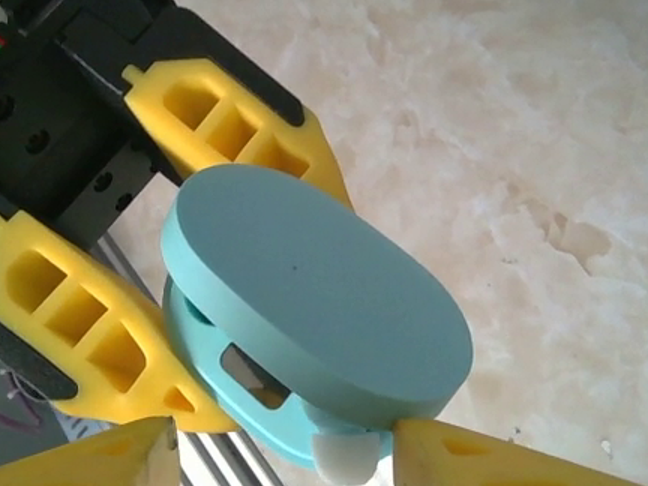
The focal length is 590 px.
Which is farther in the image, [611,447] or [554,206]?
[554,206]

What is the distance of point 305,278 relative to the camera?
9.8 cm

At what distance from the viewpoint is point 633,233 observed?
0.384 metres

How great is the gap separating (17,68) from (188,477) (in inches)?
17.15

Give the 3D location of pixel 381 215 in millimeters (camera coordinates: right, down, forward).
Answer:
(43, -21, 451)

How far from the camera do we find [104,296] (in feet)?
0.383

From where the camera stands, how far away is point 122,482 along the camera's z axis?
0.069 meters

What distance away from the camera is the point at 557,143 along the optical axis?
408 millimetres

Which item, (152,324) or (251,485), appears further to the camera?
(251,485)

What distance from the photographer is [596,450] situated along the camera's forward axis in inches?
14.88

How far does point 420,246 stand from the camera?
437mm

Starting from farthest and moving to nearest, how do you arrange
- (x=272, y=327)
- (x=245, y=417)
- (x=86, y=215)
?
(x=86, y=215), (x=245, y=417), (x=272, y=327)

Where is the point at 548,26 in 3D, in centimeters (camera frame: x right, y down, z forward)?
(15.7, -15.3, 42.0)

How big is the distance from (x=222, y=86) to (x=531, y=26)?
1.181ft

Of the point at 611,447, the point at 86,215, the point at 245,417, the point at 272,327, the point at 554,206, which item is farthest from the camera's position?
the point at 554,206

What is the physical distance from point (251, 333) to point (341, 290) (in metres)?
0.018

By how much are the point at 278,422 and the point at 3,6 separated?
11.4 centimetres

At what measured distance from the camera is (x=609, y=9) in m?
0.405

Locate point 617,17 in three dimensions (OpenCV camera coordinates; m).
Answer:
(0.197, -0.152, 0.402)

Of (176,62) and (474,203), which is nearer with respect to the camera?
(176,62)

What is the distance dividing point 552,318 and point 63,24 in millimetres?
353

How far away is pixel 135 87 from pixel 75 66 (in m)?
0.021

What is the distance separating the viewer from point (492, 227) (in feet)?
1.373
